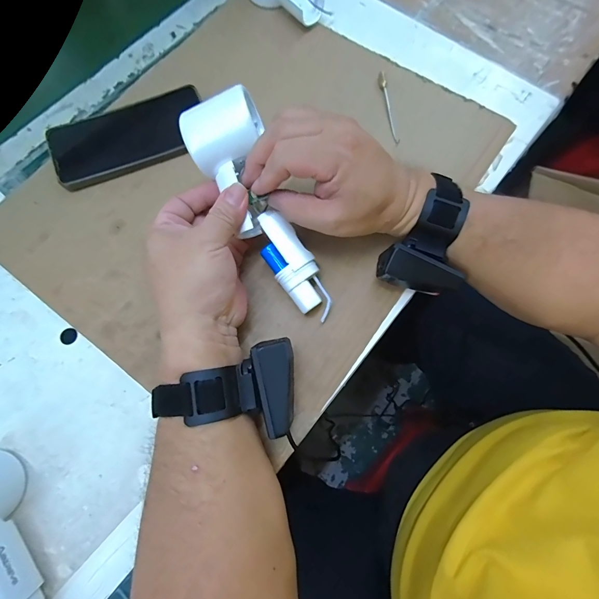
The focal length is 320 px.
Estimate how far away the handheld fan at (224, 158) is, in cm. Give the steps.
Opposite edges: (210, 98), (322, 322)
Actual span parallel to the image plane ≈ 21.7 cm
Span in pixels = √((322 − 210)² + (322 − 98)²) = 250 px
Depth = focal length × actual span / span in pixels = 320 × 21.7 / 250 = 27.8 cm
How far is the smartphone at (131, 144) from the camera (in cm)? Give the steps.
Opposite edges: (48, 149), (199, 102)
Actual span parallel to the image plane ≈ 16.9 cm
Span in pixels = √((199 − 48)² + (149 − 102)²) = 158 px
Depth = focal length × actual span / span in pixels = 320 × 16.9 / 158 = 34.2 cm
